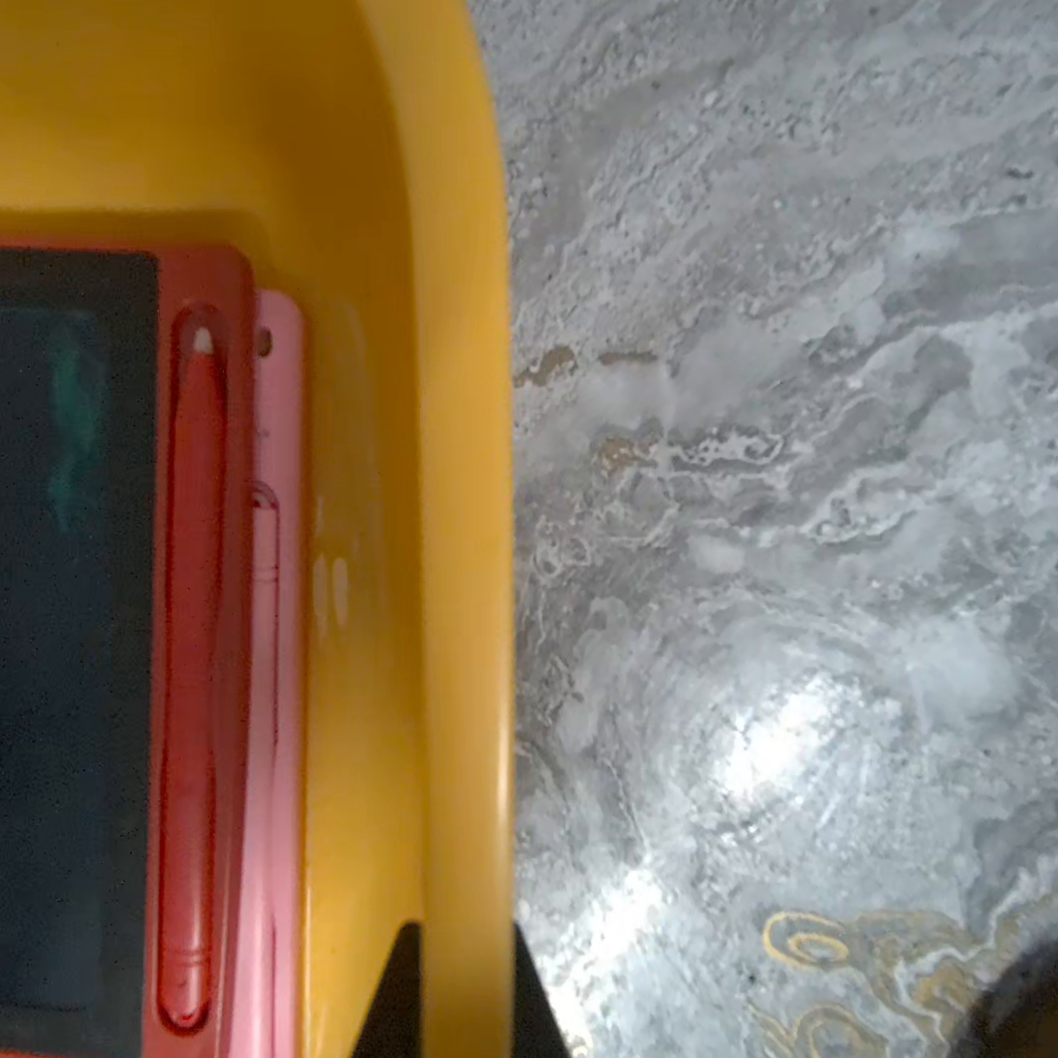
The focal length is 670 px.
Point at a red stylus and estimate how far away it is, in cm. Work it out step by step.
Location: (198, 381)
Opposite edges: (184, 1029), (200, 327)
Size in pixels = sqrt((200 - 184)^2 + (1029 - 327)^2) = 702 px
Real size ≈ 12.1 cm
Distance from the camera = focal length * real size / size in pixels = 670 * 12.1 / 702 = 11.5 cm
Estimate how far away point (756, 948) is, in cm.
12.9
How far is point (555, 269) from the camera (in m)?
0.123
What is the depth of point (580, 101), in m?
0.121
